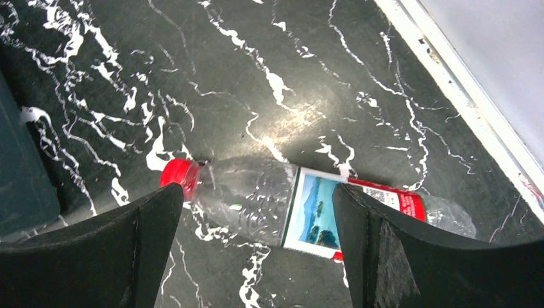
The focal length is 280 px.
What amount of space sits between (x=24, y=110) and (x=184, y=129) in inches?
6.36

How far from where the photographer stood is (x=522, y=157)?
0.236 m

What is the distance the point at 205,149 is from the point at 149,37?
0.115 metres

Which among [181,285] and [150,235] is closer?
[150,235]

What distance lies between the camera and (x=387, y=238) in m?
0.084

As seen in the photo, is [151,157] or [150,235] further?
[151,157]

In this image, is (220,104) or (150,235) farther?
(220,104)

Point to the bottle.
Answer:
(247, 205)

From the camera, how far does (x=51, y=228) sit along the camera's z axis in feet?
0.881

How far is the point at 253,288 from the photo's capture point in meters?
0.254

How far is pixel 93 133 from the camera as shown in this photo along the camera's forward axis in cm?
26.1

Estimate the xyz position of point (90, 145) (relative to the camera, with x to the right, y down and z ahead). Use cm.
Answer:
(-17.3, -1.1, 26.2)

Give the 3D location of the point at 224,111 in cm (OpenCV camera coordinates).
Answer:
(-4.3, -4.1, 25.0)

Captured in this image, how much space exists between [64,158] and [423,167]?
0.331 meters

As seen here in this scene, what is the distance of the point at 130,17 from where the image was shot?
0.832ft

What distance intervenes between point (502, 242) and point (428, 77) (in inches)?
6.09

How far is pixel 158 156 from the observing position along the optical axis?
0.257 metres

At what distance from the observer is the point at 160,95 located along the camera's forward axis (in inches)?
10.01
